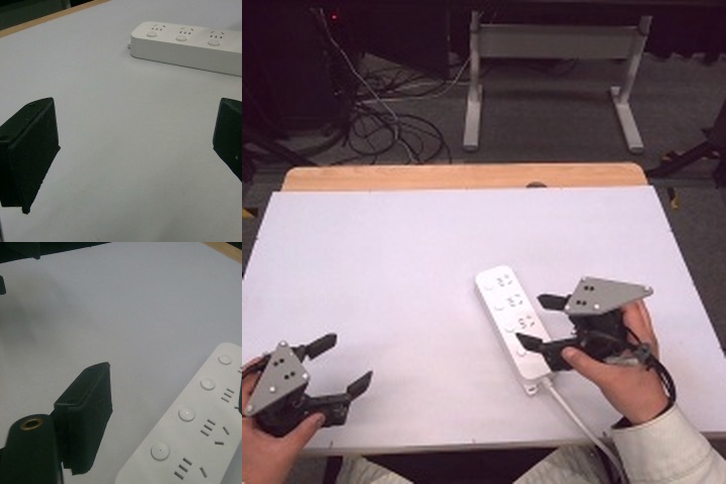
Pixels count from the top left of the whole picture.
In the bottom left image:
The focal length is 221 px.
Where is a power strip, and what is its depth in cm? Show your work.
Location: (196, 424)
Edges: (171, 406), (233, 455)
Size in the image = √((233 - 171)² + (455 - 406)²) = 79 px
Actual size ≈ 6.5 cm
Distance = focal length · actual size / size in the image = 221 · 6.5 / 79 = 18.2 cm
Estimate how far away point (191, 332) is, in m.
0.326
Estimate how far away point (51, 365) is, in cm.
27.4
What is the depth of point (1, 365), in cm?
27.1
